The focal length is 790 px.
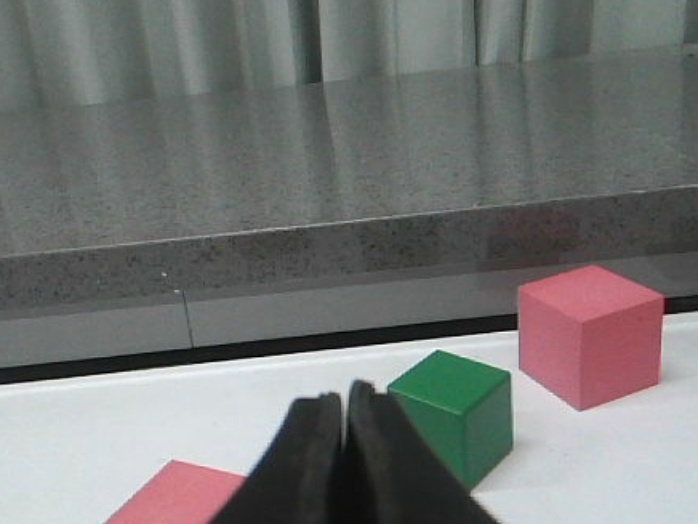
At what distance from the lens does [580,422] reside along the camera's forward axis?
44.5 cm

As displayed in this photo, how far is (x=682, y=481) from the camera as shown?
394mm

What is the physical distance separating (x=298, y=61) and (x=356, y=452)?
1000mm

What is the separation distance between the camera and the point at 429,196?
21.52 inches

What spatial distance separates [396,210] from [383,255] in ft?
0.102

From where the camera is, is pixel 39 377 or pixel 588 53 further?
pixel 588 53

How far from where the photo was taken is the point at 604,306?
0.449 m

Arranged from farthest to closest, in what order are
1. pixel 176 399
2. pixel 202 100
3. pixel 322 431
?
pixel 202 100 > pixel 176 399 > pixel 322 431

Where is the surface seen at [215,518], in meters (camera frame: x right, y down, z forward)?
(-0.013, 0.026, 0.079)

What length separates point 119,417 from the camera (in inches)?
19.37

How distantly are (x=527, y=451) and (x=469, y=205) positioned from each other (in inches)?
6.56

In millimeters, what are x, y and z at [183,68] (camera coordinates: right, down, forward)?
(-221, -258, 1055)

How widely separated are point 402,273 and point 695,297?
203mm

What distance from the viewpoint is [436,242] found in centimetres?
52.1

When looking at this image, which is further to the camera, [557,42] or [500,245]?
[557,42]

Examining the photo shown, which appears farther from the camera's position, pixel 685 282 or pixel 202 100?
pixel 202 100

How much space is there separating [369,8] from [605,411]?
0.726 m

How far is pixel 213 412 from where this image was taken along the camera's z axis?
487mm

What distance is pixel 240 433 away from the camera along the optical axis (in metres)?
0.465

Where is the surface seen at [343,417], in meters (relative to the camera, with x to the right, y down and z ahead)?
(-0.001, 0.021, 0.104)

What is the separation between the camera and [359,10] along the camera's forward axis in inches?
40.69

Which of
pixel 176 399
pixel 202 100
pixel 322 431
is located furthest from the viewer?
pixel 202 100

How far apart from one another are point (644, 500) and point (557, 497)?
0.040 metres
